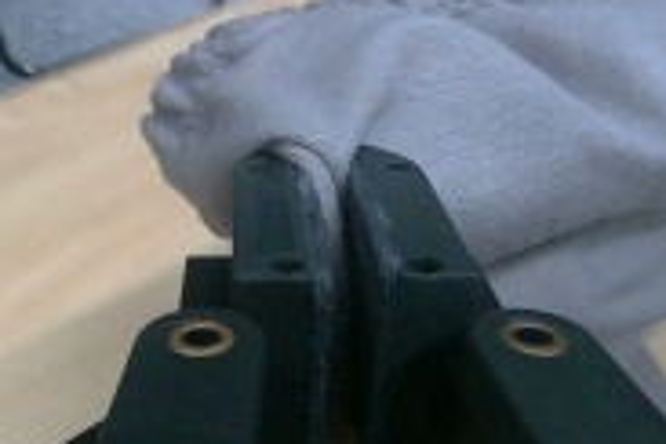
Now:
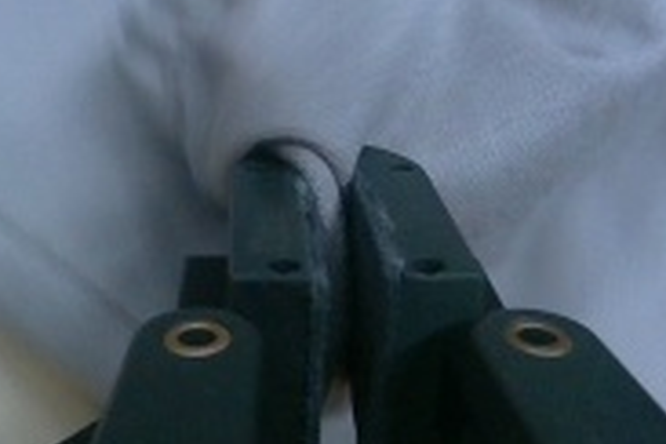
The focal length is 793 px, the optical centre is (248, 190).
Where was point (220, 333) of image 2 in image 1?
on the gripper
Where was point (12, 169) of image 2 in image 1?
out of view
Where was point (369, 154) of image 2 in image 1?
moved
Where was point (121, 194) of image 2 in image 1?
out of view
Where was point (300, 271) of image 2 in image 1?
on the gripper
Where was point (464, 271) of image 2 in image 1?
on the gripper
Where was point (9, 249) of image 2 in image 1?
out of view
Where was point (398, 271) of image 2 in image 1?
on the gripper
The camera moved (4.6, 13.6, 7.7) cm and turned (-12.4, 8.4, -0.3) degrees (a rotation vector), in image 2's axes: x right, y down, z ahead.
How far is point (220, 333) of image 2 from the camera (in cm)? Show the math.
In image 1: it moves with the camera, so can't triangulate
Depth ~ 7.2 cm
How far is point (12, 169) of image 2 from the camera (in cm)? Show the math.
In image 1: out of view, so can't triangulate
Depth ~ 15.7 cm
